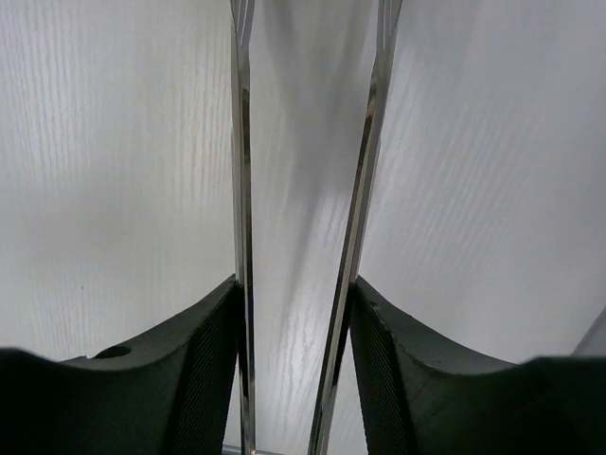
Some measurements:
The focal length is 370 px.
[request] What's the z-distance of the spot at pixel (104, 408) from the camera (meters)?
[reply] 0.049 m from the camera.
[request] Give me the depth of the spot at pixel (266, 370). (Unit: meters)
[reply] Close to 0.238 m.
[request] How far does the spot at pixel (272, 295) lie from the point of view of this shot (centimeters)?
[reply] Approximately 21.1 cm.
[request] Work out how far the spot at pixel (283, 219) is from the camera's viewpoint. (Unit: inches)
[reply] Roughly 7.4 in.
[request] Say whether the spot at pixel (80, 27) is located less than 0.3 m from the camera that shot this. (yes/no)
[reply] Yes
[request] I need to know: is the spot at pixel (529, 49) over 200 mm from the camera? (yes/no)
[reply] No
